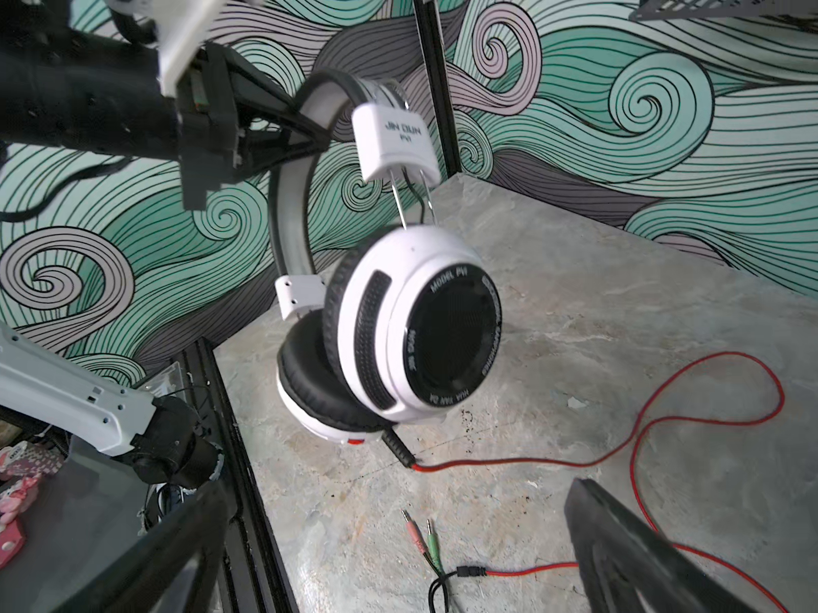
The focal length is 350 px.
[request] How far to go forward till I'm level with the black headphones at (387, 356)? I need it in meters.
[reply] 0.066
